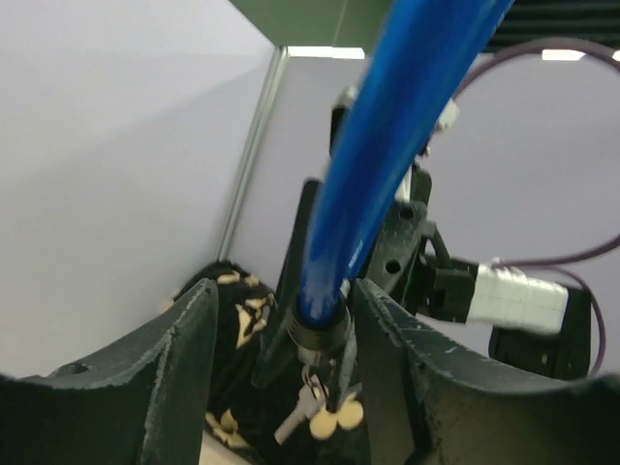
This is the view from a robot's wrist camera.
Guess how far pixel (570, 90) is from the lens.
It's 83.4 cm away.

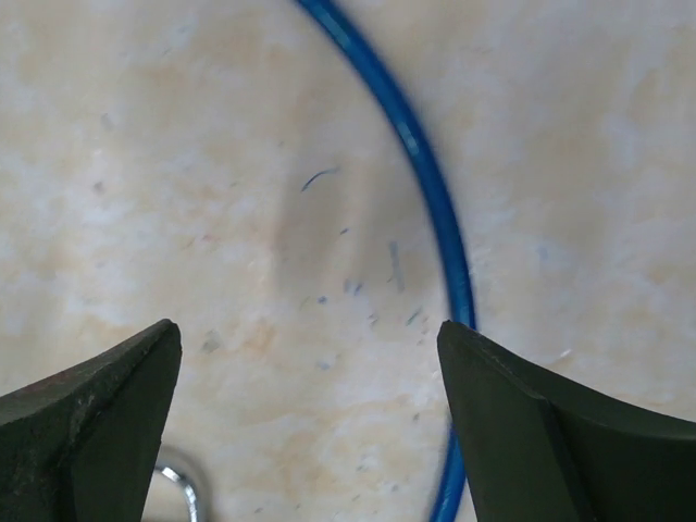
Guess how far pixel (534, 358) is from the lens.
It's 23.0 cm away.

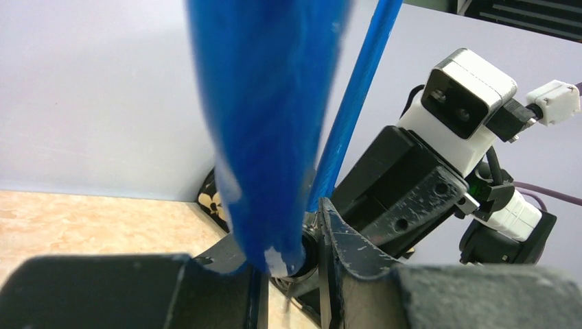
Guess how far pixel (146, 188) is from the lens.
It's 85.0 cm away.

